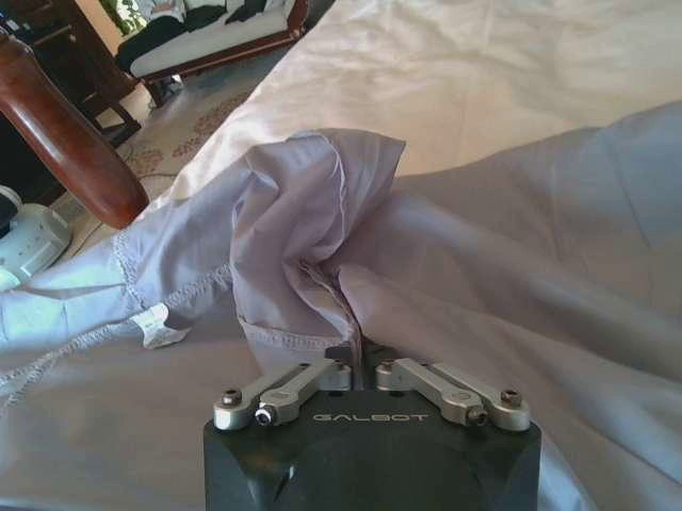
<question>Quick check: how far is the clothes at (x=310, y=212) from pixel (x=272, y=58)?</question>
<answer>Looks like 357.0 centimeters.</answer>
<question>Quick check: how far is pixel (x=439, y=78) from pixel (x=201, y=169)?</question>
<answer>Looks like 33.2 centimeters.</answer>
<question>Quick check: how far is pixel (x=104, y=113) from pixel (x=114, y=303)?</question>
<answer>Looks like 427.2 centimeters.</answer>
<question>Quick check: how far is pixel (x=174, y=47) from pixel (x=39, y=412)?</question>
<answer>Looks like 356.2 centimeters.</answer>
